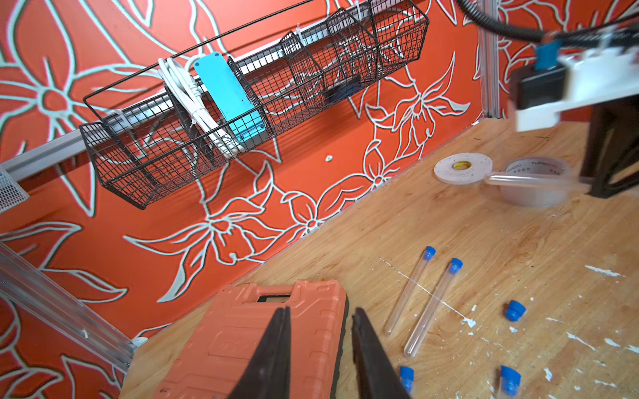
To swap the blue stopper at (516, 311) and the test tube at (418, 335), which way should someone at the camera slide the test tube at (418, 335), left or right?
(a) right (b) left

(a)

If I exchange the positions of the blue stopper at (516, 311) and the test tube at (418, 335), which way does the blue stopper at (516, 311) travel in this photo, right or left?
(a) left (b) right

(a)

Does the orange case at (209, 366) appear somewhere other than left of the photo's centre?
(a) yes (b) no

(b)

